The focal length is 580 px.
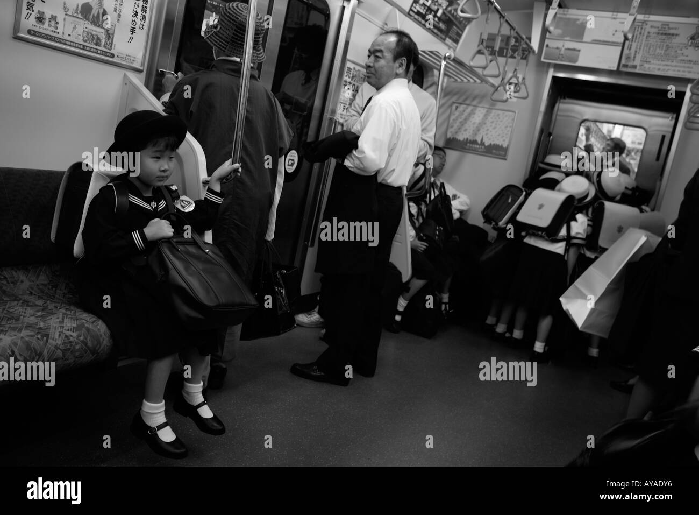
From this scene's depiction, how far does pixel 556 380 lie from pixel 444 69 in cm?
300

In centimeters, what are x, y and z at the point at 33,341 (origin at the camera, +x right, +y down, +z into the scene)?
(-107, 28, 195)

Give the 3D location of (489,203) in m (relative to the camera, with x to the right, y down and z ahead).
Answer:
(1.31, -0.51, 5.37)

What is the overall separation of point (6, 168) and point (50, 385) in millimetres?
937

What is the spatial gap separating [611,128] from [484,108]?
1.33m

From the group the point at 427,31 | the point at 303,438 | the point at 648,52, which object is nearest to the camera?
the point at 303,438

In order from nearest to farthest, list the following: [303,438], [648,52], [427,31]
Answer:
[303,438] → [427,31] → [648,52]

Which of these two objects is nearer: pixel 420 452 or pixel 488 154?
pixel 420 452

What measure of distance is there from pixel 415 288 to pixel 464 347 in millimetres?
654

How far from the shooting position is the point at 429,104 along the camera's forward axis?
496 centimetres

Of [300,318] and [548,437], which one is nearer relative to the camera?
[548,437]

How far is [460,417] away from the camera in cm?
342

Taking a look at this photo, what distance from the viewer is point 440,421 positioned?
331 cm

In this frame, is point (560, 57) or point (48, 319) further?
point (560, 57)

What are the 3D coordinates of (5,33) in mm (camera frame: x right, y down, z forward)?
(-1412, -921, 2363)

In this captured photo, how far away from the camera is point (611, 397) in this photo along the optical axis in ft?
14.3

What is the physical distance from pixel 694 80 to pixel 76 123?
5.40 m

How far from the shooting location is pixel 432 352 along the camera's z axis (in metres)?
4.59

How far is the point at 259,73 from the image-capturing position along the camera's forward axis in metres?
3.78

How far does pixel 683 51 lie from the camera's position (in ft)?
18.0

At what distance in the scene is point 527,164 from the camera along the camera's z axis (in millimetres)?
6199

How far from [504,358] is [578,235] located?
120 centimetres

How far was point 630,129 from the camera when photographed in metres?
5.96
